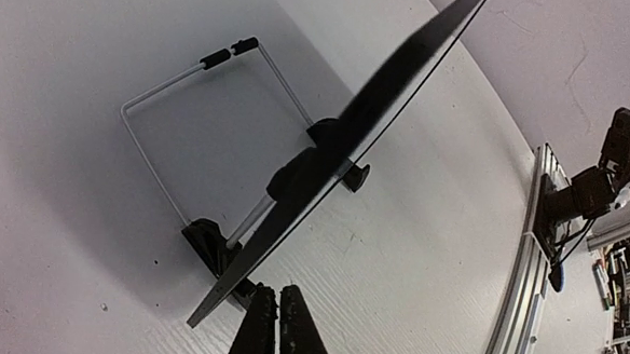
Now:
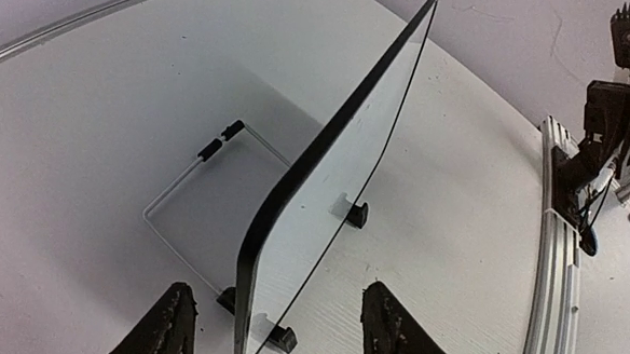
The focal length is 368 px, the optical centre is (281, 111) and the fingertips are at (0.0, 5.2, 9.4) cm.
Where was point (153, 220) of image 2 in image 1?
[131, 119]
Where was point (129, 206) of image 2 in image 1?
[109, 96]
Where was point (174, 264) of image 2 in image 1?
[142, 176]
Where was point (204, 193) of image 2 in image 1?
[195, 105]
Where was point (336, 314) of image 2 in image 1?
[309, 280]
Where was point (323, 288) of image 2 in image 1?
[302, 247]
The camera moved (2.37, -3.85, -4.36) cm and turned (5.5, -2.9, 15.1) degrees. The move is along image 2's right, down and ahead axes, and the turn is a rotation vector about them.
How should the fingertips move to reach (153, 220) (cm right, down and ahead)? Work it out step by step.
In image 1: (131, 119)
Lens distortion: too large to triangulate
Estimated depth ≈ 30.5 cm
Right of the camera ≈ -11.4 cm
Down from the camera ≈ 9.8 cm
From the fingertips = (right, down, depth) - fingertips = (-11.4, 9.8, 30.5) - (0.0, 5.2, 9.4) = (-11.4, 4.6, 21.1) cm
Would closing now pinch that exact spot? no
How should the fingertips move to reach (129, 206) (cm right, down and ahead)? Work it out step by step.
In image 1: (109, 96)
Lens distortion: too large to triangulate
Estimated depth ≈ 30.5 cm
Right of the camera ≈ -13.7 cm
Down from the camera ≈ 8.6 cm
From the fingertips = (right, down, depth) - fingertips = (-13.7, 8.6, 30.5) - (0.0, 5.2, 9.4) = (-13.7, 3.4, 21.1) cm
Would closing now pinch that exact spot? no
